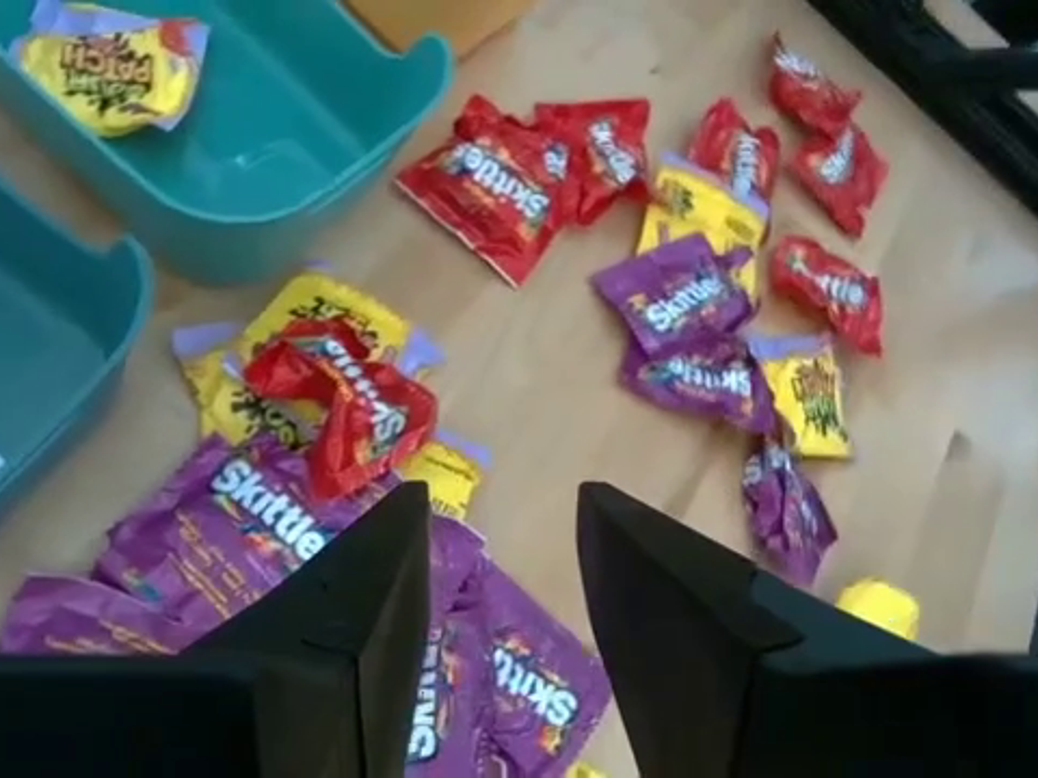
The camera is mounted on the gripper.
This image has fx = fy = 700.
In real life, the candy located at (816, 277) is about 8.0 centimeters long.
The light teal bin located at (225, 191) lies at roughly 31.8 centimeters from the camera.
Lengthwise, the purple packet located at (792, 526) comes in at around 6.4 centimeters.
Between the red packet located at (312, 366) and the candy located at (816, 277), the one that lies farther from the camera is the candy.
